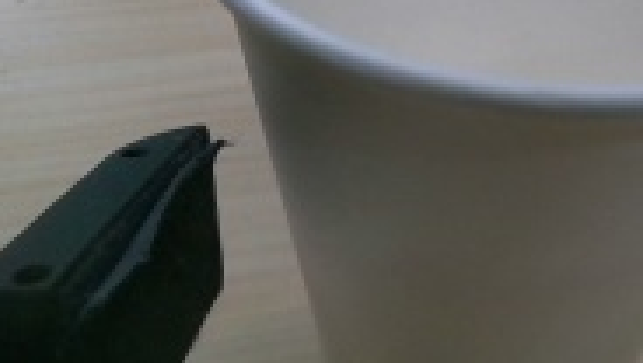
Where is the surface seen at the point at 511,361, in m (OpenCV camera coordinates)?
(0.024, 0.022, 0.094)

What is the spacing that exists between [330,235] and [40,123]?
139 millimetres

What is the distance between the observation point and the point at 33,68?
226 mm

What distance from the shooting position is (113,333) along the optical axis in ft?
0.236

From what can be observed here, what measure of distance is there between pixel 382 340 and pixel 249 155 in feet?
0.329

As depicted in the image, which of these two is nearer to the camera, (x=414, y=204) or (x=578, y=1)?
(x=414, y=204)

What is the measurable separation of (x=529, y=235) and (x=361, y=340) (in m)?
0.038

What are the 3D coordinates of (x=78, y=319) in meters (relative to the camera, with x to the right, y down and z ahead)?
(-0.019, 0.011, 0.067)

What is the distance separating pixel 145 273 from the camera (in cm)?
7.7

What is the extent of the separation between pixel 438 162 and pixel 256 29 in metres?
0.021

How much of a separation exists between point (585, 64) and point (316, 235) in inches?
2.34

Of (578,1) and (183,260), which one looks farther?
(578,1)

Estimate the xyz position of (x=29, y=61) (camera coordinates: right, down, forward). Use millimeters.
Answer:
(-82, -35, 229)

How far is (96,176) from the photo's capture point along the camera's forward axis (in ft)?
0.274

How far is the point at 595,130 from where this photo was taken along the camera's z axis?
0.062m

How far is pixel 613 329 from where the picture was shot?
92 millimetres

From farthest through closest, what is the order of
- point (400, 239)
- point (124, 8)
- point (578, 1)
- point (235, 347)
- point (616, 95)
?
point (124, 8), point (235, 347), point (578, 1), point (400, 239), point (616, 95)

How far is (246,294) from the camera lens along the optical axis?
0.162 m

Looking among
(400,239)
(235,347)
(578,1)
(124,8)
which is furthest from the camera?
(124,8)

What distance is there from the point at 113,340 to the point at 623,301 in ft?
0.181

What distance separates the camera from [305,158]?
8.3 centimetres

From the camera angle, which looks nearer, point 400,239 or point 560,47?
point 400,239

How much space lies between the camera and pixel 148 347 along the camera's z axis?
80 mm
